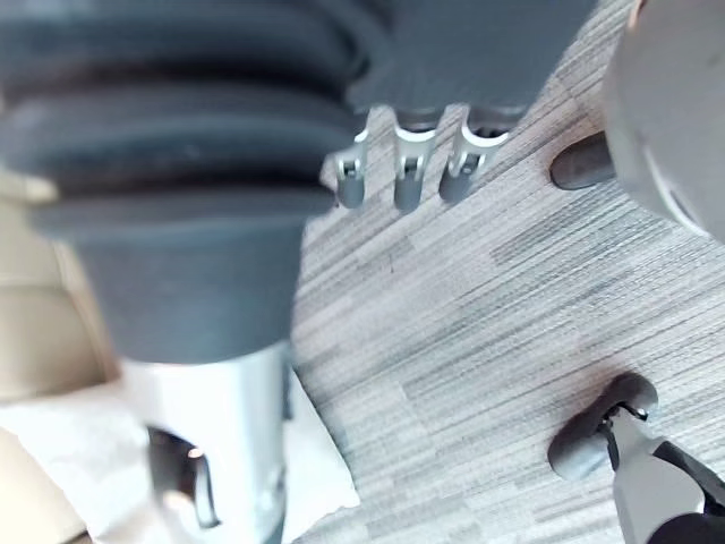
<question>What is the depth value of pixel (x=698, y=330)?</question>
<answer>It's roughly 43.7 centimetres from the lens.</answer>
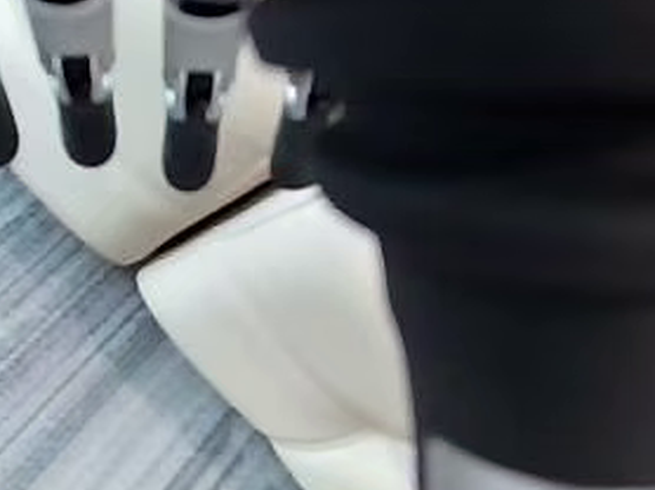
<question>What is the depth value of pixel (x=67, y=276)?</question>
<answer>It's roughly 59.7 centimetres from the lens.</answer>
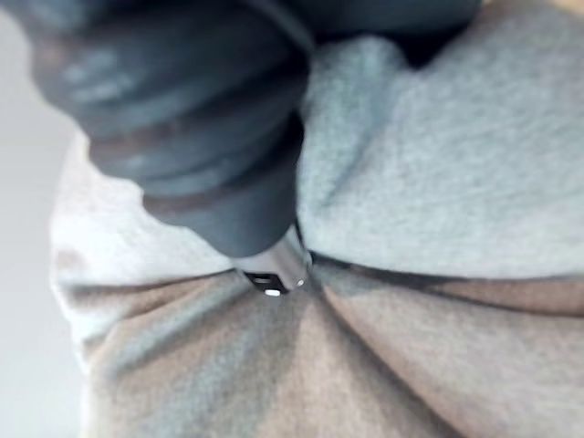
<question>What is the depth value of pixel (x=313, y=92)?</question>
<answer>It's roughly 6.5 centimetres from the lens.</answer>
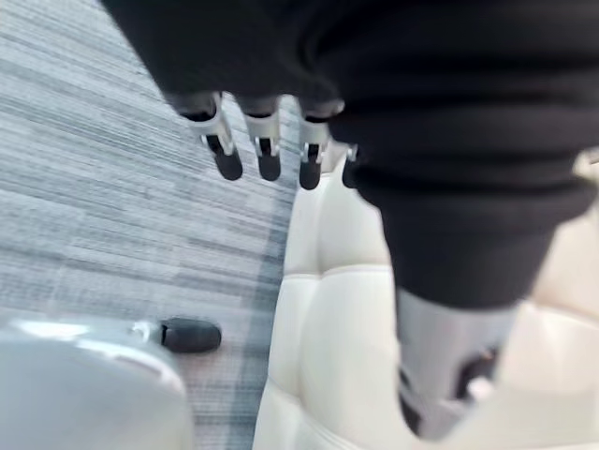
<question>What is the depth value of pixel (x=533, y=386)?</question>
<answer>It's roughly 32.6 centimetres from the lens.</answer>
